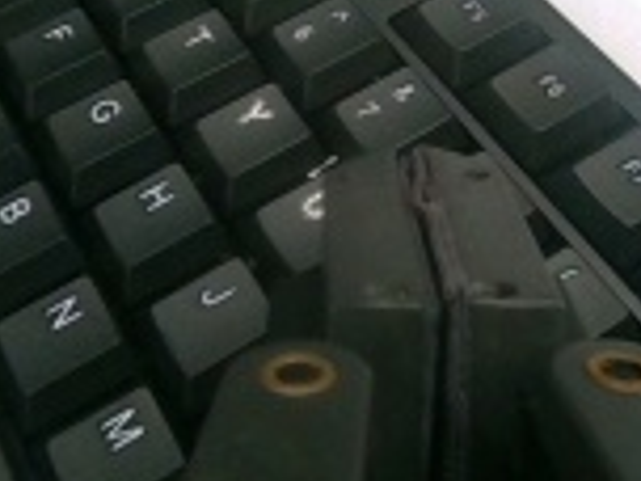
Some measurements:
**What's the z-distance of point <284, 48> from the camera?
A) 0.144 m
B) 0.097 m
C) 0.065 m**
A)

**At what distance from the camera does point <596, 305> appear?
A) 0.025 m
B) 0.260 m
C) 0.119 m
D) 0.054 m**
C)

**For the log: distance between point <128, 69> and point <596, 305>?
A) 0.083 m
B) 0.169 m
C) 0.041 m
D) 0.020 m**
A)

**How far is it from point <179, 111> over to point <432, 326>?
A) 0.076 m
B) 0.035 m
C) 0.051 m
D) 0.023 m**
A)

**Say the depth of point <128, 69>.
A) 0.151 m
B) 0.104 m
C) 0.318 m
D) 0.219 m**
A)

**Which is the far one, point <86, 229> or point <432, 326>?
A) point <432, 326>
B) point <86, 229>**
B)

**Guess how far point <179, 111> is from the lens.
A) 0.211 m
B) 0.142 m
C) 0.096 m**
B)

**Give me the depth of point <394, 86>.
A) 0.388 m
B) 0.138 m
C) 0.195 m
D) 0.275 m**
B)

